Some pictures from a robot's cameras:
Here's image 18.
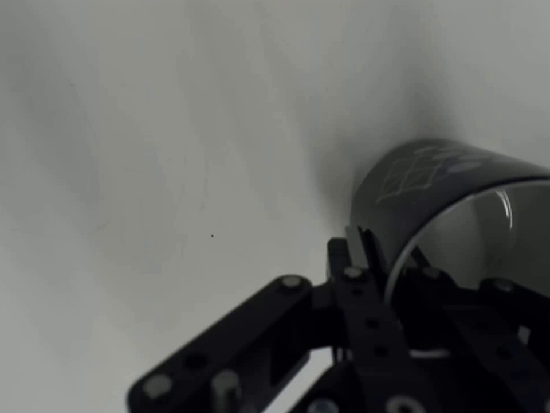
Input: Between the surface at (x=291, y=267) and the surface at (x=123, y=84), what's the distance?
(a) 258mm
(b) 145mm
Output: b
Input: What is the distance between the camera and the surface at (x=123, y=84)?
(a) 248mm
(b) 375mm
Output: a
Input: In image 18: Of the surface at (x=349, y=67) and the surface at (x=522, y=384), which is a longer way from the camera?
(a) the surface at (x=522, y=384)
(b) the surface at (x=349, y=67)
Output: b
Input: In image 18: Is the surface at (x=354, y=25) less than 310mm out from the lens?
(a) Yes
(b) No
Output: a
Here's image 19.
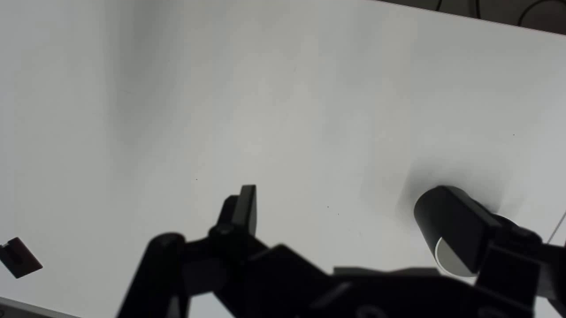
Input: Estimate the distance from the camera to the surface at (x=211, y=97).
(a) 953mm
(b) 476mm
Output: b
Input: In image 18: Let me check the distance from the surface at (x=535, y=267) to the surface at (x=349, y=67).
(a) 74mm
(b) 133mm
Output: b
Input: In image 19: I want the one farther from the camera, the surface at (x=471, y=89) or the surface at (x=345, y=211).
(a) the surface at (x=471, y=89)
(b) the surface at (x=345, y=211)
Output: b
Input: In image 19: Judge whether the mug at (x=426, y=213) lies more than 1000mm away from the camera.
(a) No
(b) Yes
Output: a
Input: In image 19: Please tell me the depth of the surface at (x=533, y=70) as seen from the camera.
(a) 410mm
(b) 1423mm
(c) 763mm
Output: a
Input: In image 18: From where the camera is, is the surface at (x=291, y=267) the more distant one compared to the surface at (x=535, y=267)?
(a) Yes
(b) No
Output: a
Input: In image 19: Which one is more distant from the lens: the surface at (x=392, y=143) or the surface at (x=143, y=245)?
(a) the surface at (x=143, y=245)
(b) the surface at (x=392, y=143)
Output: a
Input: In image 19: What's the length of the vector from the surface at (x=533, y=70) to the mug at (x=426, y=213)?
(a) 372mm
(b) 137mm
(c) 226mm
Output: c
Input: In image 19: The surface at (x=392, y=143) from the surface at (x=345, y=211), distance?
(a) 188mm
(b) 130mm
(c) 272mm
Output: b
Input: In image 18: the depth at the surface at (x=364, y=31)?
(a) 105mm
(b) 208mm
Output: b
